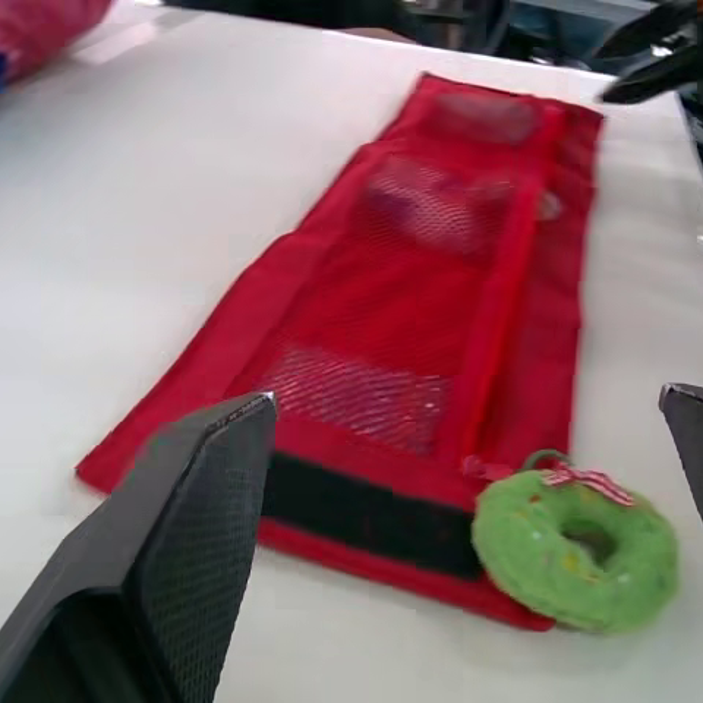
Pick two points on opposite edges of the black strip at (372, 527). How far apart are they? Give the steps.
Actual size: about 2.4 cm
Edge pixels: (365, 551), (385, 488)
Size in the image = sqrt((385 - 365)^2 + (551 - 488)^2) = 66 px
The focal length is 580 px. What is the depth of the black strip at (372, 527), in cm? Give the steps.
Depth = focal length * actual size / size in the image = 580 * 2.4 / 66 = 21.1 cm
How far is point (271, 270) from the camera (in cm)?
29.2
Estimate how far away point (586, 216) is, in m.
0.393
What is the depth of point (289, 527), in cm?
20.1
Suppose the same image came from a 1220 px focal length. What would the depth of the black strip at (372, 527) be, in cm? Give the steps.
Depth = focal length * actual size / size in the image = 1220 * 2.4 / 66 = 44.4 cm
